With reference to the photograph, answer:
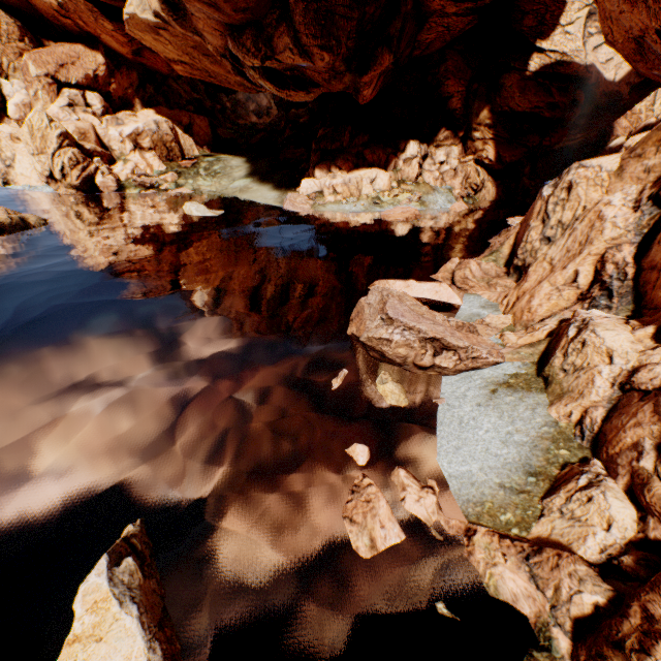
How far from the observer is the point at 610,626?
4.92 metres

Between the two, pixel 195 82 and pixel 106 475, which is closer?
pixel 106 475

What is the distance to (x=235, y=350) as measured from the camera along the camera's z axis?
12828 millimetres

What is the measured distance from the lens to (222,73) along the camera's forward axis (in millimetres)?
40750

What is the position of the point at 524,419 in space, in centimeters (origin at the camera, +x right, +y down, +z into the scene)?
(550, 254, 938)

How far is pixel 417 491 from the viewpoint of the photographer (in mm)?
7926

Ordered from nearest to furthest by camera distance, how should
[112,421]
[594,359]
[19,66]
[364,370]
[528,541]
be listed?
[528,541], [594,359], [112,421], [364,370], [19,66]

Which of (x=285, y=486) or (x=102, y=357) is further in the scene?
(x=102, y=357)

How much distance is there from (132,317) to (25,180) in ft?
148

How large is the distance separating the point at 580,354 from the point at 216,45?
41839 mm

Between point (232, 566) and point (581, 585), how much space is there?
20.6ft

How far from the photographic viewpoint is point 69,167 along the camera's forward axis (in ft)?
123

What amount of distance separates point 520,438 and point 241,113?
78159 millimetres

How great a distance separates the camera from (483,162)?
4256cm

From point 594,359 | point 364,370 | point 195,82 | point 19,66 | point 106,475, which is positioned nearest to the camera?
point 106,475

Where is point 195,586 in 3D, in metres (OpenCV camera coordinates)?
(-2.56, 4.86, 6.29)

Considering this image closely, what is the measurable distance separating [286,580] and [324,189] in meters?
37.7

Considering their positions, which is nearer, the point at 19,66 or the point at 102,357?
the point at 102,357

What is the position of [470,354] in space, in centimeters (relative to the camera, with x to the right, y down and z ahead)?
(475, 82, 1121)

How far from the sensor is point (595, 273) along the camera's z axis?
12.2 m

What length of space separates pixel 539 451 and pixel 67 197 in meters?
49.7

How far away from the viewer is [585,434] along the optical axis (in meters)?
8.39

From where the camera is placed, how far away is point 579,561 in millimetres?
5820
